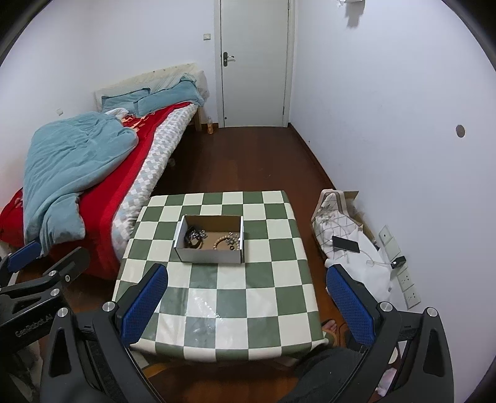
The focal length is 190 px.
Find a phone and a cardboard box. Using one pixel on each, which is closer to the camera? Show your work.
Phone: at (338, 242), depth ≈ 82.4 cm
Cardboard box: at (216, 225), depth ≈ 56.9 cm
Compare the depths: 56.9 < 82.4
Closer to the camera: cardboard box
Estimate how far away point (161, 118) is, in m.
1.315
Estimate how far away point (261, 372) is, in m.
0.602
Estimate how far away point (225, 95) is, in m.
2.019
